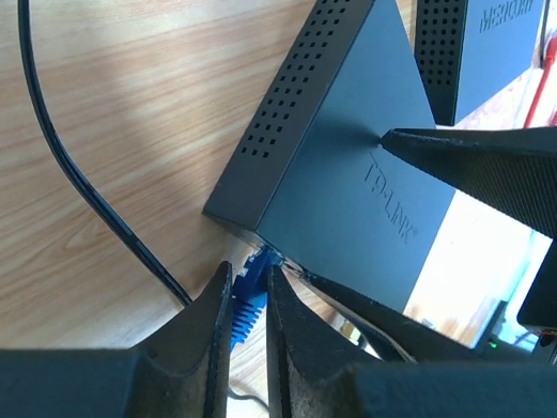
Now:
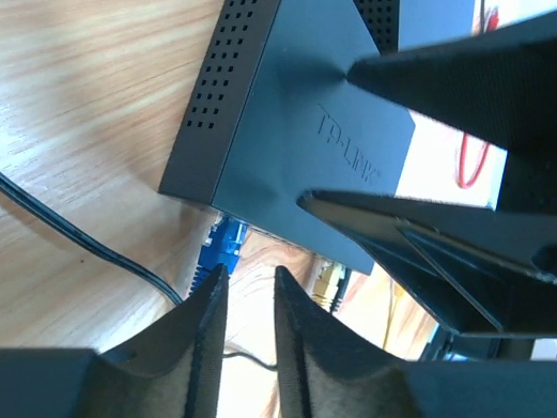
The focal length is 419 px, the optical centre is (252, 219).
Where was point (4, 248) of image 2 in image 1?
[98, 263]
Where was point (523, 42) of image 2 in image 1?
moved
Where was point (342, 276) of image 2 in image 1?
hidden
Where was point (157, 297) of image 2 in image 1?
hidden
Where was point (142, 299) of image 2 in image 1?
hidden
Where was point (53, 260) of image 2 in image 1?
[135, 275]
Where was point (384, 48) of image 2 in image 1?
[443, 83]
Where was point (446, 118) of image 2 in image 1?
moved
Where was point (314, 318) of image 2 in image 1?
on the gripper
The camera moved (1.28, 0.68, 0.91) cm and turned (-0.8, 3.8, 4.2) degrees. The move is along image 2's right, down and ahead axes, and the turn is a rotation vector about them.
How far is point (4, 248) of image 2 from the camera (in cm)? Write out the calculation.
Match in image 1: (98, 263)
Lens distortion: small
With the camera's turn undone = (98, 263) rotated by (0.8, -3.8, -4.2) degrees = (69, 271)
Disparity in x = 69 - 4 = 65 px
Pixels from centre = 69 - 252 = -183 px
Depth = (focal length · move right - pixels from centre · move ahead) / disparity = (419 · 1.28 - (-183) · 0.91) / 65 = (536.32 - (-166.53)) / 65 = 702.85 / 65 = 10.8 cm
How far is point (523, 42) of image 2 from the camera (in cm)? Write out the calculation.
Match in image 1: it moved, so can't triangulate
Depth ≈ 13.4 cm
